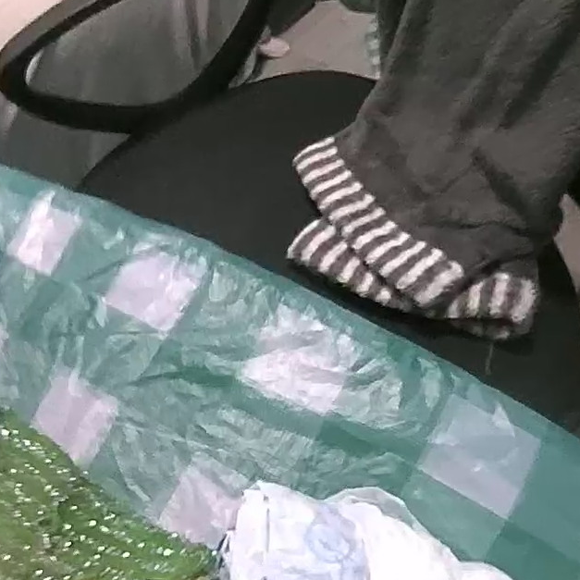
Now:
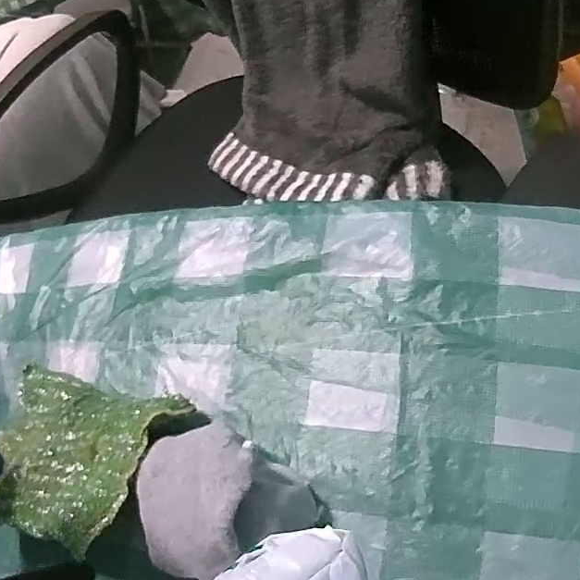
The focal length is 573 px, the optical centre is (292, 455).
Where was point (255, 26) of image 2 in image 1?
[417, 43]
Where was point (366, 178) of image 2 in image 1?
[456, 266]
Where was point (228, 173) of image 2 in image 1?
[311, 181]
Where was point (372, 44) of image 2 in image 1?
[533, 134]
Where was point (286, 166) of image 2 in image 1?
[376, 206]
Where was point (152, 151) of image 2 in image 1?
[236, 113]
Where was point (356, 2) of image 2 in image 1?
[542, 84]
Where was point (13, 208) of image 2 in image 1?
[67, 110]
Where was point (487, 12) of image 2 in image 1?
out of view
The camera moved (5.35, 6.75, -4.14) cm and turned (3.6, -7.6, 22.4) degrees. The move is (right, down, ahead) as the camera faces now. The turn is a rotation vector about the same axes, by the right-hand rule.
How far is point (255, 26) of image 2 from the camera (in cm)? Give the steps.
Match in image 1: (417, 43)
Lens distortion: too large to triangulate
Depth by eye ≈ 42.9 cm
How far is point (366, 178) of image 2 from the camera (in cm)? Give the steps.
Match in image 1: (456, 266)
Lens distortion: too large to triangulate
Depth by eye ≈ 43.6 cm
